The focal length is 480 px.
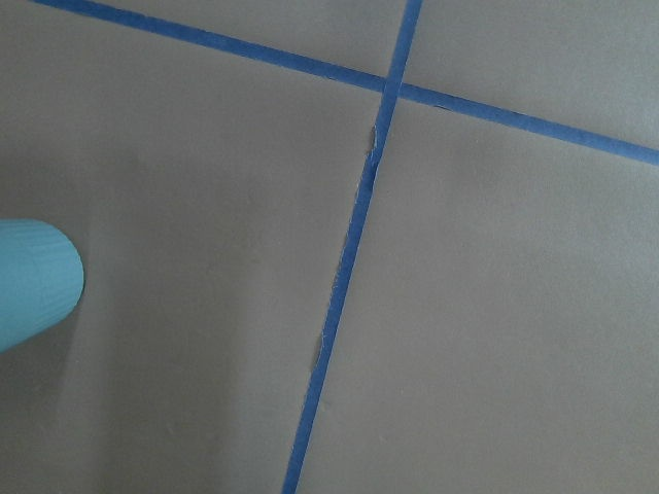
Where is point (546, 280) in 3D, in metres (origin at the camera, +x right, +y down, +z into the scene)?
(0.154, 0.025, 0.340)

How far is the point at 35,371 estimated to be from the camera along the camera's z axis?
13.20 inches

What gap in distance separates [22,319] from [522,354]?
323mm

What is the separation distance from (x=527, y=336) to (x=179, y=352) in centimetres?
24.9

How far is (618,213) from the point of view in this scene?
337mm

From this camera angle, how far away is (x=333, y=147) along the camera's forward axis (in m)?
0.326

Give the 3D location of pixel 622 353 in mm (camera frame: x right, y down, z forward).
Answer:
(213, 79, 347)

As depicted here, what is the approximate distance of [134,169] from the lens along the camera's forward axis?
12.75 inches

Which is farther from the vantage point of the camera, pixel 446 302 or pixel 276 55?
pixel 446 302

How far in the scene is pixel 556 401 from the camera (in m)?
0.349

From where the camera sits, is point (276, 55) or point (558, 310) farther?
point (558, 310)

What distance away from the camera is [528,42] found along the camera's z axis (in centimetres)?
32.3

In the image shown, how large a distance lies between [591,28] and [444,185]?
14.6cm

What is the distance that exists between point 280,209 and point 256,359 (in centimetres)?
10.8

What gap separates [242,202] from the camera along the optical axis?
32.8 cm

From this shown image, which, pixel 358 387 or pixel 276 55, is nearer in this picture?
pixel 276 55

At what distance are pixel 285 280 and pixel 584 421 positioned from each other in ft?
0.800

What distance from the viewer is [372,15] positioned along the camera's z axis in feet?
1.045

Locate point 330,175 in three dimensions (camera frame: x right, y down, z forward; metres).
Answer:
(-0.001, -0.048, 0.328)

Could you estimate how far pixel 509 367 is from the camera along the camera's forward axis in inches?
13.59

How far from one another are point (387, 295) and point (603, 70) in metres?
0.215
